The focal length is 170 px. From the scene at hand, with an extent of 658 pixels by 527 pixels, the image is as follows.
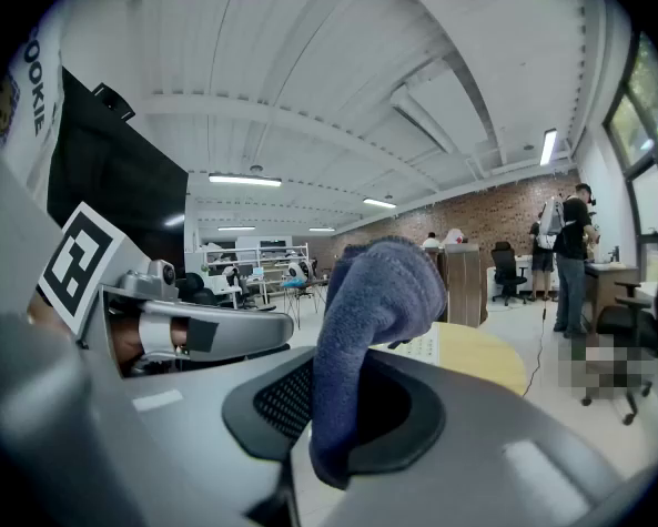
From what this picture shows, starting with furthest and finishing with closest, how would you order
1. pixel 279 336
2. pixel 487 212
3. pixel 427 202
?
pixel 427 202 > pixel 487 212 > pixel 279 336

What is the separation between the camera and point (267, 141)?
83.32 inches

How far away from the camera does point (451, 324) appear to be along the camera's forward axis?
58.0 centimetres

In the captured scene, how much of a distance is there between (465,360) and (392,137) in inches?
115.60

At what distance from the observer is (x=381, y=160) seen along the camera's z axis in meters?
2.54

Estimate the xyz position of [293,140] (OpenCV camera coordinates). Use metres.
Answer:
(-0.552, -1.847, 2.172)

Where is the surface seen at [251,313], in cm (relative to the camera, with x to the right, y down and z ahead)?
(-5.6, 3.6, 11.3)

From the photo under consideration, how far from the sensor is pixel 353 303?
78 mm

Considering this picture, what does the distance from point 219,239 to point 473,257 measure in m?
6.43

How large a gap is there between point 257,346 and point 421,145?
3412 millimetres

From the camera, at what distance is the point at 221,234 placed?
16.580 feet

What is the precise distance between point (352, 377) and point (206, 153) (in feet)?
10.87

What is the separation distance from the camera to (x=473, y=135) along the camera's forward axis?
4.811 ft

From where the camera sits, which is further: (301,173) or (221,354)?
(301,173)

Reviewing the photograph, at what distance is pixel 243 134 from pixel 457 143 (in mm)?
3034

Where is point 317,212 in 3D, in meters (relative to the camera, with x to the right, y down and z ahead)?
(-0.366, -1.651, 5.277)

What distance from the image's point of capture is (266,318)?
0.383ft

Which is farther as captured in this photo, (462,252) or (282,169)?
(282,169)

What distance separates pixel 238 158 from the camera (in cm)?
236.1

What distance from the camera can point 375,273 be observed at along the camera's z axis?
8.6 centimetres

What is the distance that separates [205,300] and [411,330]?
150.2 cm

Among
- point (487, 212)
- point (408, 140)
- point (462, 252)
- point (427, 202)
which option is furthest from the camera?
point (427, 202)

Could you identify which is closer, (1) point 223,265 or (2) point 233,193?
(2) point 233,193
